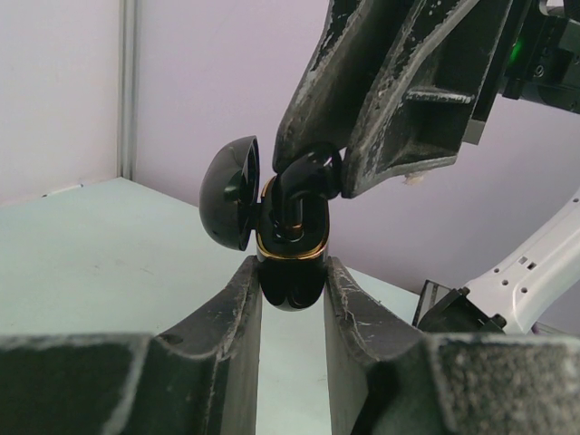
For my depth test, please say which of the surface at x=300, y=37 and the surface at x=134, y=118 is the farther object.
the surface at x=134, y=118
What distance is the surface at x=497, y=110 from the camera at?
about 59.4 centimetres
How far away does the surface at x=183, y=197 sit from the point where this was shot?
about 90.5 centimetres
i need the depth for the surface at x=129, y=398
about 3.5 centimetres
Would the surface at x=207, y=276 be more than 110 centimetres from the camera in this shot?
nope
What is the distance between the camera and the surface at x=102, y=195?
about 81.1 centimetres
